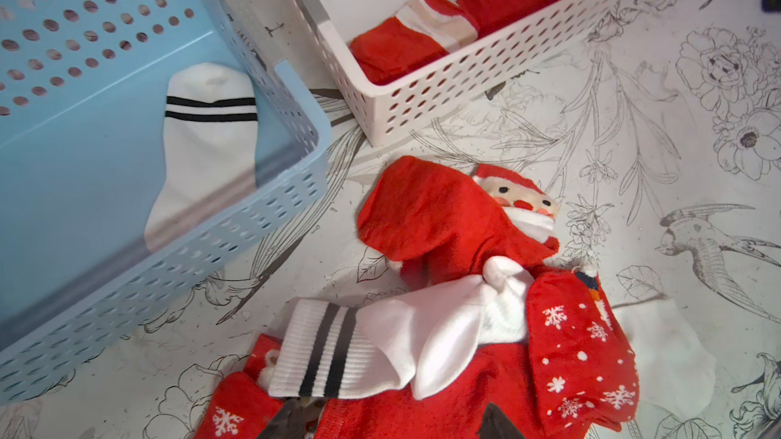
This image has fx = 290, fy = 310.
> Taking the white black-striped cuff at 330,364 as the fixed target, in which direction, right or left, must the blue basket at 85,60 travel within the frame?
right
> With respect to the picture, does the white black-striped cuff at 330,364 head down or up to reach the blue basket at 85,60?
up
